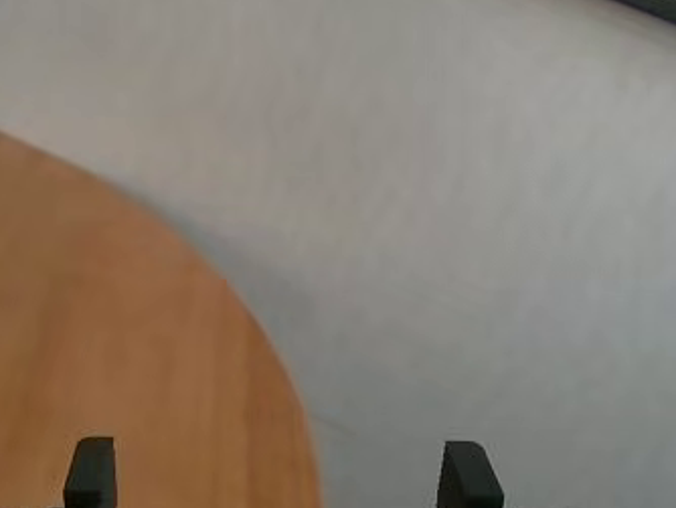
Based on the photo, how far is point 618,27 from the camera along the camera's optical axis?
0.49 m

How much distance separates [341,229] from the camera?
1.846 ft

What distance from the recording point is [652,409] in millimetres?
579

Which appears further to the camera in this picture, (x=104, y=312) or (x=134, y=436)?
(x=104, y=312)

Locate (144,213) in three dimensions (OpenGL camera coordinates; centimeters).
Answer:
(-13.6, 2.8, -55.1)

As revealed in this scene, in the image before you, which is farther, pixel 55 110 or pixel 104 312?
pixel 55 110

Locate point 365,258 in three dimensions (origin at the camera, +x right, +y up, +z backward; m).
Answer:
(0.018, -0.003, -0.568)

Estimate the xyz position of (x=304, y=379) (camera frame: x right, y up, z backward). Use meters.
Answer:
(-0.027, -0.096, -0.613)

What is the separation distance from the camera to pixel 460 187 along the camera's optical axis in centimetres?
53.8

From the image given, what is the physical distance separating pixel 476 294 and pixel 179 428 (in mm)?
260

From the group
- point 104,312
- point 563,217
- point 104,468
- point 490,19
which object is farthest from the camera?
point 563,217

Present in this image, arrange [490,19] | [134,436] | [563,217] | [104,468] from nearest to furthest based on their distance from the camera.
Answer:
[104,468], [134,436], [490,19], [563,217]

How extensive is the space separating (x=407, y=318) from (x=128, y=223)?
0.21 meters

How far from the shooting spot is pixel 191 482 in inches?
13.76

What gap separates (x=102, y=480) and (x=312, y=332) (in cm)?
45.2

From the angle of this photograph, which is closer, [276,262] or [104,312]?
[104,312]

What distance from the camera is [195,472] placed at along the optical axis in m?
0.36

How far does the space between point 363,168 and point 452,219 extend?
6.8 centimetres

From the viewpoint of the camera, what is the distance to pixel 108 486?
15.1 centimetres

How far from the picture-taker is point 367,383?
1.990 ft

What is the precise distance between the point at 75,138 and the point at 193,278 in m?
0.16

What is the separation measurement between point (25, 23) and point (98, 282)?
214mm

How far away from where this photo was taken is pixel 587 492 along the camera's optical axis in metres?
0.61
